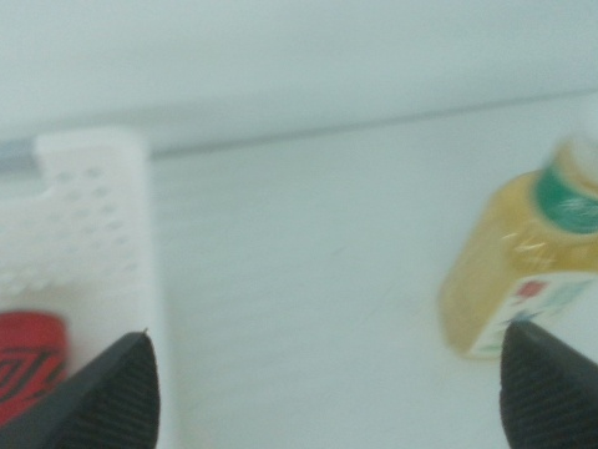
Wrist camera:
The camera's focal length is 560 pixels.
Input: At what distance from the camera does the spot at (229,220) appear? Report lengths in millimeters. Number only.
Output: 447
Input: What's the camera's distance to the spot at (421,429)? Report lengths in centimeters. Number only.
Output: 36.3
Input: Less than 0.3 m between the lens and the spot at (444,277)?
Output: no
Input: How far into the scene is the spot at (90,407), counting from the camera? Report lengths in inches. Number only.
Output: 3.5
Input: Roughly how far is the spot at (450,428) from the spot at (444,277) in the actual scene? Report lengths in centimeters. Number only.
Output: 10.9
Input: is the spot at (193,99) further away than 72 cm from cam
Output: no
